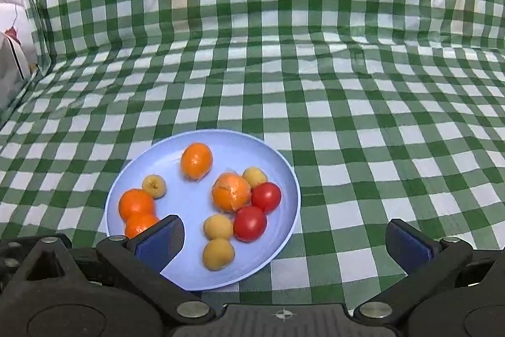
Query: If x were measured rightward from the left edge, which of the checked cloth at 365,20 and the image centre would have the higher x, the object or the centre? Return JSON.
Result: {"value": "the object"}
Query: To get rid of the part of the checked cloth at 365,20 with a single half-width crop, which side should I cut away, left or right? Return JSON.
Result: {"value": "right"}
